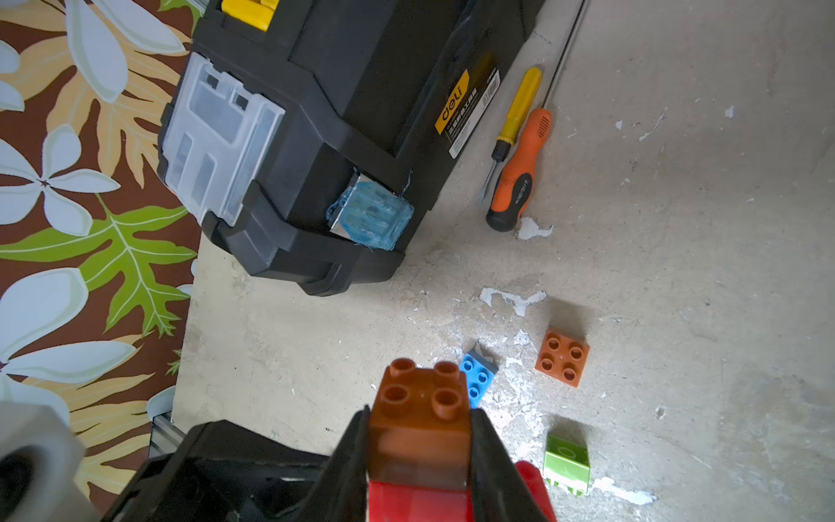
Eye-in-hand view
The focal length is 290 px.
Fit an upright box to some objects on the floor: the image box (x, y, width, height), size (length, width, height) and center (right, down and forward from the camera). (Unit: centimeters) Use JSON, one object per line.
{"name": "green toy brick", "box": [543, 435, 47, 61], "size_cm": [3.8, 3.2, 3.2], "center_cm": [12.1, 16.0, 24.2]}

